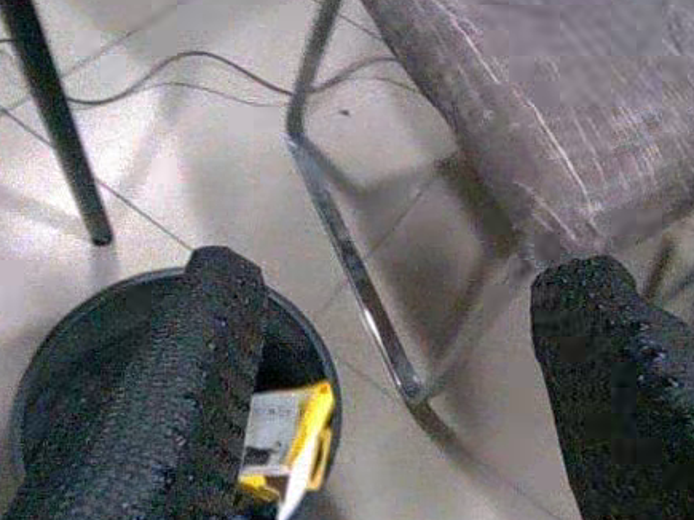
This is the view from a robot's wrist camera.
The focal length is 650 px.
Comparing the bin near (69, 348) and pixel (378, 208), the smaller distance from the camera belongs to the bin near (69, 348).
In this photo, of pixel (503, 161) and pixel (354, 485), the one closer to the camera is pixel (503, 161).
Pixel (228, 330) sits 0.083 meters from the camera.
From where the picture was taken, pixel (442, 482) is about 0.730 meters away.
Pixel (600, 244) appears at a camera distance of 0.439 meters.
The range from the camera to pixel (32, 72) is 0.554 meters.
